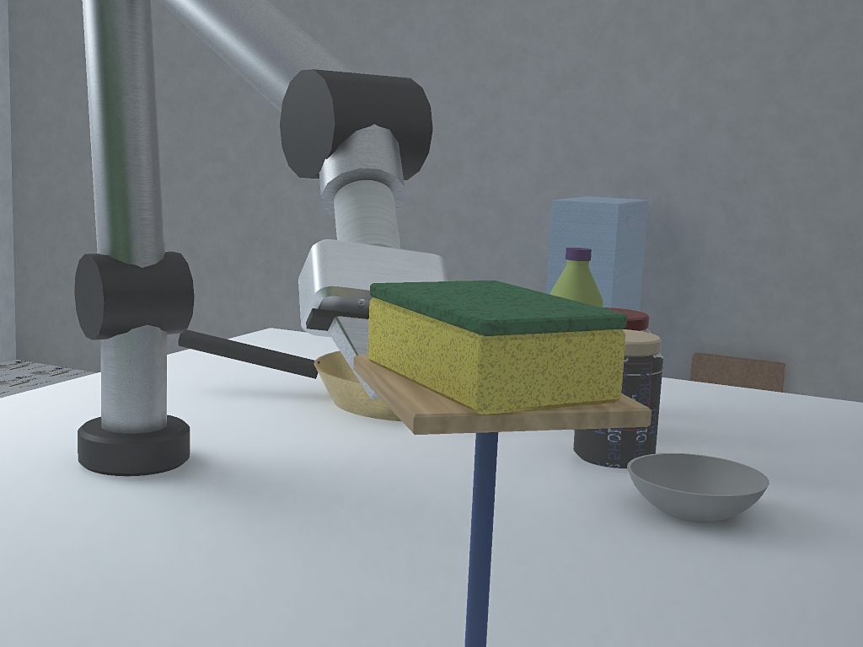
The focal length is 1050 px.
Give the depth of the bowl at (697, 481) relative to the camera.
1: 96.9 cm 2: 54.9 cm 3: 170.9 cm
1
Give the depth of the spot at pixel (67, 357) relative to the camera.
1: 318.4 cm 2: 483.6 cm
2
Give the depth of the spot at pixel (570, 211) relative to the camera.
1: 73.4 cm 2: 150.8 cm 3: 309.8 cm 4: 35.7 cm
3
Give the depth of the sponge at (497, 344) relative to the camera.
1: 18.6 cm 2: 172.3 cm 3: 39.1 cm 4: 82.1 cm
3
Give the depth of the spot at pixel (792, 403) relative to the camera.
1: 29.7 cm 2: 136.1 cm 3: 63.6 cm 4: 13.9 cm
2
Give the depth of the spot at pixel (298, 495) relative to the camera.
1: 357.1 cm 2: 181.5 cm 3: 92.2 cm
3
